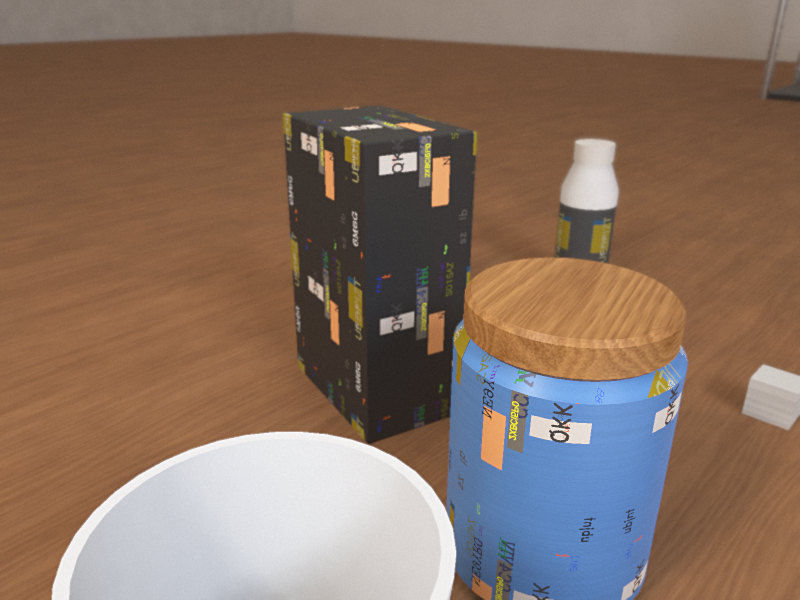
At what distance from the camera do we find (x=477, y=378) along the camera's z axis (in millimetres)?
233

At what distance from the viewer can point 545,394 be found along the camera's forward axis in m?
0.22

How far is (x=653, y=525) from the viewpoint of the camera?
25.7 cm

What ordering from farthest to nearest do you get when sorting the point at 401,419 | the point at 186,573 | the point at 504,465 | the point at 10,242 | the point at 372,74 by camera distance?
the point at 372,74 > the point at 10,242 > the point at 401,419 > the point at 504,465 > the point at 186,573

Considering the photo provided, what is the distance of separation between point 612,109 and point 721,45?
5.304ft

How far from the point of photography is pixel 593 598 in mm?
249

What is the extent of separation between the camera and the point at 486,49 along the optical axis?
3.02 m

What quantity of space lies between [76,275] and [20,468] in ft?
0.89

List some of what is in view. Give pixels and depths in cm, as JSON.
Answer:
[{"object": "box", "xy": [379, 259], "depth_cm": 32.4}, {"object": "bottle", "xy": [588, 203], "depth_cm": 52.4}]

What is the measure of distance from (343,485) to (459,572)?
0.391ft

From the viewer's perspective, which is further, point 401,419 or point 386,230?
point 401,419

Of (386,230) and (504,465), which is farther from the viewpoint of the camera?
(386,230)

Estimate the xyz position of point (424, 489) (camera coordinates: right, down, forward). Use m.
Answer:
(0.006, 0.044, 0.159)

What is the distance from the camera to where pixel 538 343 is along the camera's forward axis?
0.705ft

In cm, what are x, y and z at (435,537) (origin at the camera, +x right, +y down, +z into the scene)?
(0.8, 5.2, 14.9)

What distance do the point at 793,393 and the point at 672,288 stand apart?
20.0 cm

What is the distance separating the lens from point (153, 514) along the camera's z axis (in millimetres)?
164

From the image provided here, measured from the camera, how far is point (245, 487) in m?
0.18
